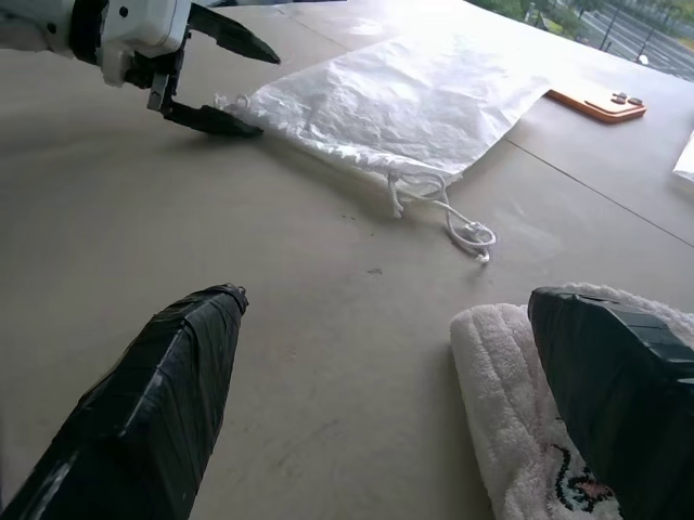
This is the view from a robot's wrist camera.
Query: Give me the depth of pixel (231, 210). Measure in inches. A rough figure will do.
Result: It's about 11 in away.
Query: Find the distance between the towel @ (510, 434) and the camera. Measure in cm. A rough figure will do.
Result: Estimated at 15 cm.
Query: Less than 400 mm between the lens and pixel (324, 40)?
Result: No
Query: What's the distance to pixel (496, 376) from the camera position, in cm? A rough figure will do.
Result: It's 17 cm away.
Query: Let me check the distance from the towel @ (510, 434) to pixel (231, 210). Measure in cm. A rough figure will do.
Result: Just about 20 cm.
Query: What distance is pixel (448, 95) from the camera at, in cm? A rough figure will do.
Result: 35 cm.
